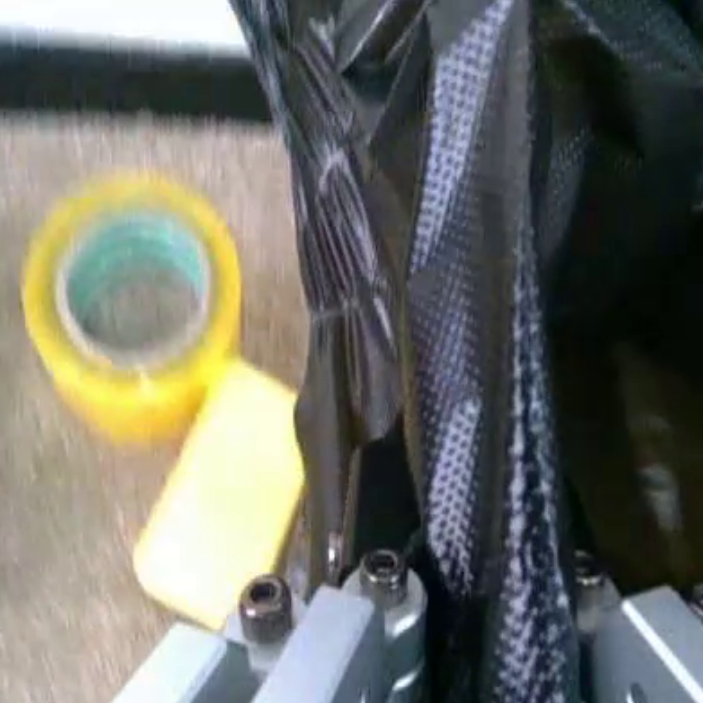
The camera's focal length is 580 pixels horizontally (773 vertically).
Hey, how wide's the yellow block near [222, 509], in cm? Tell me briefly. The yellow block near [222, 509] is approximately 7.1 centimetres in width.
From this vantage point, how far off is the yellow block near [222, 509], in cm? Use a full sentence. Measured from the camera, the yellow block near [222, 509] is 31.4 centimetres away.
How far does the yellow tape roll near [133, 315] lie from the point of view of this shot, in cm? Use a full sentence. Seen from the camera, the yellow tape roll near [133, 315] lies at a depth of 37.2 centimetres.
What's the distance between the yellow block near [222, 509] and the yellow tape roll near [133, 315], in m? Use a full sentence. A straight line from the yellow block near [222, 509] to the yellow tape roll near [133, 315] would be 0.129 metres long.
